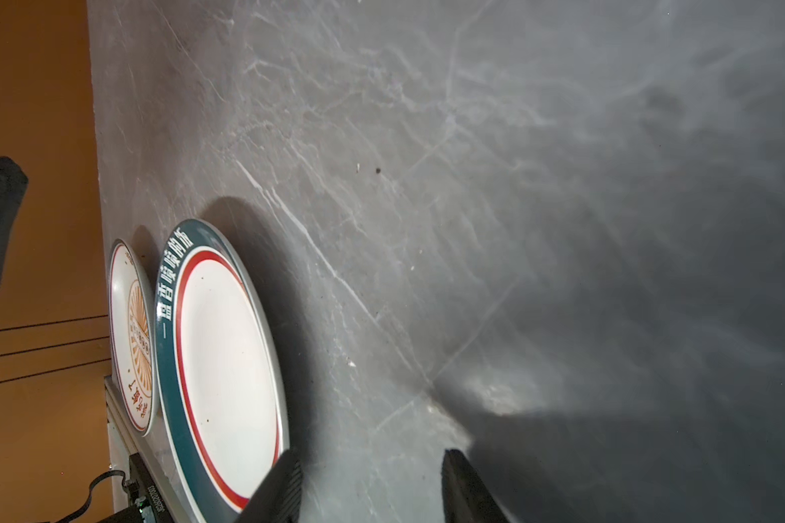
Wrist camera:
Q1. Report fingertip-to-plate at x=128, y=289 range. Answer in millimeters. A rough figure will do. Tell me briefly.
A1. Close to 381 millimeters.

